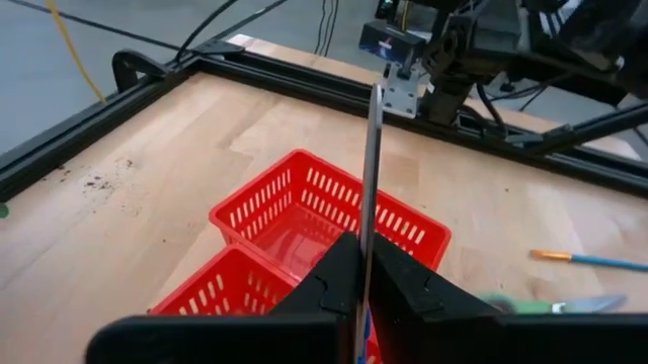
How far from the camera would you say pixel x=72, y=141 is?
31.8 cm
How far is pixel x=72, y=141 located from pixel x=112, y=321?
19.6 cm
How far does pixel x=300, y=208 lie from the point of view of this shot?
32.2 cm
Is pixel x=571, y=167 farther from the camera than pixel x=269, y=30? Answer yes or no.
no
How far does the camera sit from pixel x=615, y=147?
53.5 cm
